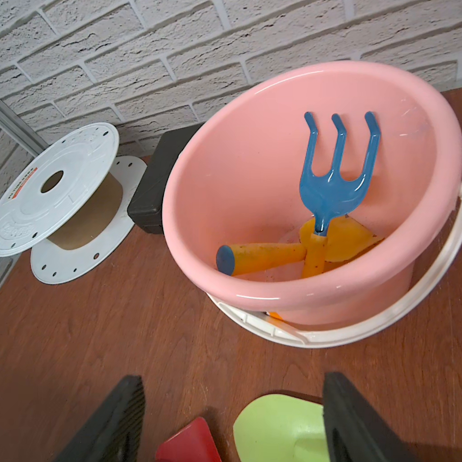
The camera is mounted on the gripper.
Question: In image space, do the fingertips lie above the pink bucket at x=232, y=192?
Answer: No

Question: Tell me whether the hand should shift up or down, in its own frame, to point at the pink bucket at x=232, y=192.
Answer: Down

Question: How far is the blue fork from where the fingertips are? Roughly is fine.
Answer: Around 227 millimetres

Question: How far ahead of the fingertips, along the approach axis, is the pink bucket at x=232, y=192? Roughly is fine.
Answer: Around 232 millimetres

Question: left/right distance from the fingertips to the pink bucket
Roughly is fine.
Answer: 7 millimetres to the left

